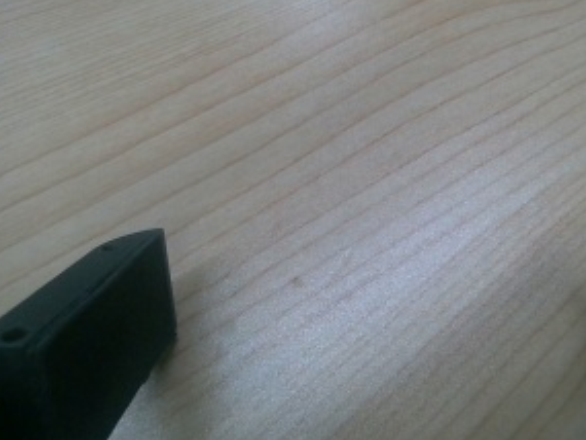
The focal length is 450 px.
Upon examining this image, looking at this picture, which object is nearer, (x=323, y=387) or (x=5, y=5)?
(x=323, y=387)

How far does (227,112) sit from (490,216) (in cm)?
7.4

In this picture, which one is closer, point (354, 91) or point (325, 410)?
point (325, 410)

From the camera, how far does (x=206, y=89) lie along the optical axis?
0.422 feet

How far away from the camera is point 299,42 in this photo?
0.438 ft

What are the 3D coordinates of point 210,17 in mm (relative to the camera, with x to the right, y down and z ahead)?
(-25, -63, 142)

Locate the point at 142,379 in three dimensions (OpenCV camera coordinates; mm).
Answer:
(-24, 26, 76)

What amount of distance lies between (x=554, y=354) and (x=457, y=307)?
2.2 cm

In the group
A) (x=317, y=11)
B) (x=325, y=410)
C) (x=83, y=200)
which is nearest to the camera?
(x=325, y=410)

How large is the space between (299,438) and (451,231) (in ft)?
0.183

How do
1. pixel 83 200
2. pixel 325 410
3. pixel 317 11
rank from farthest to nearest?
pixel 317 11 > pixel 83 200 > pixel 325 410

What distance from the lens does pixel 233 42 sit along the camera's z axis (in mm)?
136

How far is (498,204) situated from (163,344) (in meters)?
0.081

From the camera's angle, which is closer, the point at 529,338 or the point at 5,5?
the point at 529,338

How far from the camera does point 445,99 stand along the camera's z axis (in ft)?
0.391

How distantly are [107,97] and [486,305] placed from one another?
0.114 metres

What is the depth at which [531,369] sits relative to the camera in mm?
87

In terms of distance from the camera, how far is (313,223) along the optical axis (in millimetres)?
107

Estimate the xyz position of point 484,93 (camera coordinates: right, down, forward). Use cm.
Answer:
(5.3, -3.5, 11.9)

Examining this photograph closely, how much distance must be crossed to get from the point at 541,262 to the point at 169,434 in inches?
3.43

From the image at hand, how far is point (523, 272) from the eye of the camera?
0.096m

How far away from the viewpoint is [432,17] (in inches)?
5.26

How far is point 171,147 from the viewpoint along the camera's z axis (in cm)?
12.1
